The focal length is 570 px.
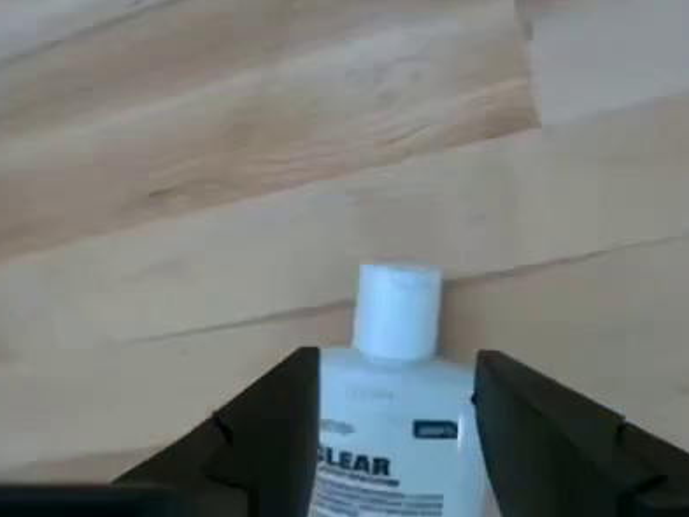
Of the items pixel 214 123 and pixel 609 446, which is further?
pixel 214 123

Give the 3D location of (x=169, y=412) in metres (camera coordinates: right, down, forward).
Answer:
(-0.071, 0.062, 0.228)

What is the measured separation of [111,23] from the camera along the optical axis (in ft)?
0.72

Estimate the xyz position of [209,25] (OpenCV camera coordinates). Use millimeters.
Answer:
(-49, -85, 210)

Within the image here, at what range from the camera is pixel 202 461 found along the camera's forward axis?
63 mm

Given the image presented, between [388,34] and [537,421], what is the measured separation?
0.510 ft

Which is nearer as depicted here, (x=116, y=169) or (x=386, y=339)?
(x=386, y=339)

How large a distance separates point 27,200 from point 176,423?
11.0cm

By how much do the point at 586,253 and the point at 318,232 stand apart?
0.09 meters

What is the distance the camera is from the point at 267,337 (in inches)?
8.49

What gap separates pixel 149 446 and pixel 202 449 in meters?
0.18

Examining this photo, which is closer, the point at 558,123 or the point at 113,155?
the point at 558,123

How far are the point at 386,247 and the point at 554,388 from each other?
0.12 metres

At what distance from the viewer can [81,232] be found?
0.753ft

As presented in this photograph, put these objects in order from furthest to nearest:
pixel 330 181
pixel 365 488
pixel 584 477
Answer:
pixel 330 181
pixel 365 488
pixel 584 477

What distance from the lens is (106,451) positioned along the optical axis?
0.24 meters

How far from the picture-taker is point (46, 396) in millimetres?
240

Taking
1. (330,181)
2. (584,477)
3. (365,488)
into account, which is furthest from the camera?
(330,181)

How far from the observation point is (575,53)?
18.4 centimetres

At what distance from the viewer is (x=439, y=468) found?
171 mm

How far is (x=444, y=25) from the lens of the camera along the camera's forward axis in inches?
7.56

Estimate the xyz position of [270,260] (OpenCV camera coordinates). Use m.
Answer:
(-0.027, 0.001, 0.213)

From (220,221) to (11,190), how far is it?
3.69 inches
